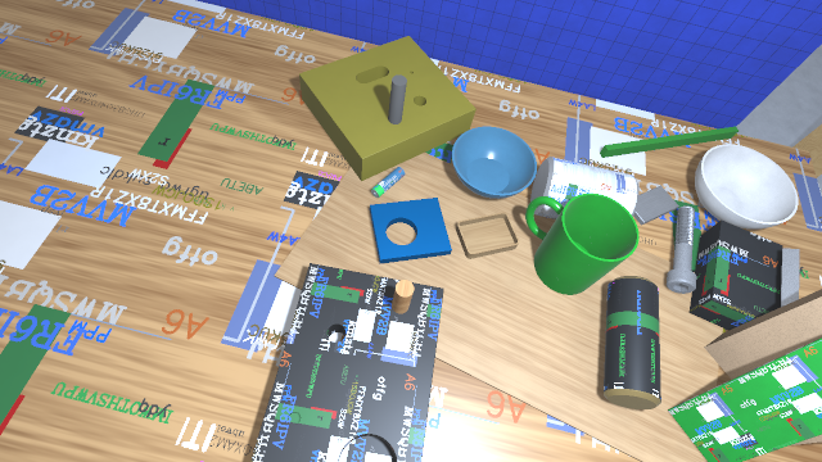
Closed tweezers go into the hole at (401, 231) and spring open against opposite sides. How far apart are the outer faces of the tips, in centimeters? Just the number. 3.8
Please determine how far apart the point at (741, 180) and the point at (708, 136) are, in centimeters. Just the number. 8.1
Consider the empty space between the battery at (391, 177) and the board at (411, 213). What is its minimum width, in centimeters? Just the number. 1.3
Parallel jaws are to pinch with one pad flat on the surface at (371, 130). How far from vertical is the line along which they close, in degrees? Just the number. 0
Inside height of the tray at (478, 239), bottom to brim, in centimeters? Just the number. 1.0
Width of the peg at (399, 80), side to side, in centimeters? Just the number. 1.8
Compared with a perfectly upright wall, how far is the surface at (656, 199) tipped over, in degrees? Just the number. 90
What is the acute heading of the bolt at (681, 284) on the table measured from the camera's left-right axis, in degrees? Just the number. 69
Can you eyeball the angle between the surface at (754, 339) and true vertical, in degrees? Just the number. 0
